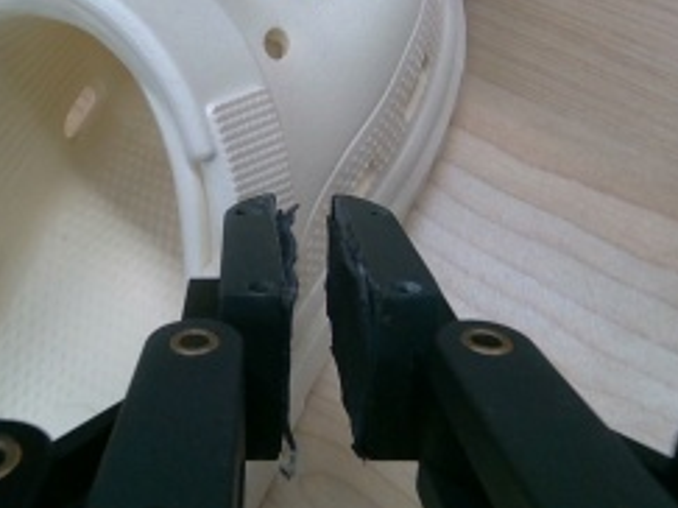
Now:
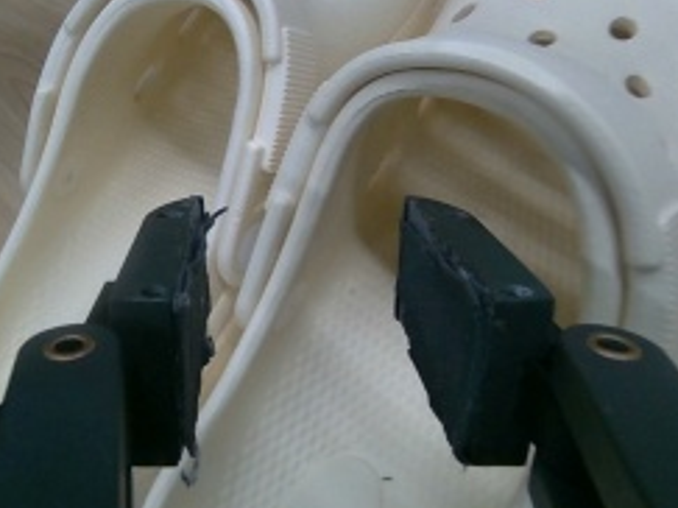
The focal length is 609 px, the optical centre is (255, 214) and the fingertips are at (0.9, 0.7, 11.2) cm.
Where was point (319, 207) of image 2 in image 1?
out of view
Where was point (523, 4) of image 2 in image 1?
out of view
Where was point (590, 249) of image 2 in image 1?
[169, 153]
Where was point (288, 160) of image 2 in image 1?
out of view
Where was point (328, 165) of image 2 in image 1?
out of view
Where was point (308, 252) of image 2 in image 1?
out of view
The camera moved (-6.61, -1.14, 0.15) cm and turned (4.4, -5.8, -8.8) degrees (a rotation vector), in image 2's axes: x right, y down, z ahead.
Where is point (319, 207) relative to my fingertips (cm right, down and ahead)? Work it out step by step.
In image 1: out of view, so can't triangulate
Depth by eye ≈ 14.4 cm
Right of the camera = (x - centre x) × depth / focal length = (319 - 255) × 14.4 / 609 = 1.5 cm
Down from the camera = (y - centre y) × depth / focal length = (207 - 214) × 14.4 / 609 = -0.2 cm
From the fingertips = (right, down, depth) - fingertips = (1.5, -0.2, 14.4) - (0.9, 0.7, 11.2) = (0.6, -0.9, 3.2) cm
Between the fingers? no
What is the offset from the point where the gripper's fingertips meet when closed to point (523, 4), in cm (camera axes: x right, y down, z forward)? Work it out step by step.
In image 1: out of view, so can't triangulate
Depth by eye ≈ 16.4 cm
Right of the camera = (x - centre x) × depth / focal length = (523 - 255) × 16.4 / 609 = 7.2 cm
Down from the camera = (y - centre y) × depth / focal length = (4 - 214) × 16.4 / 609 = -5.7 cm
From the fingertips = (right, down, depth) - fingertips = (7.2, -5.7, 16.4) - (0.9, 0.7, 11.2) = (6.3, -6.4, 5.2) cm
Between the fingers? no
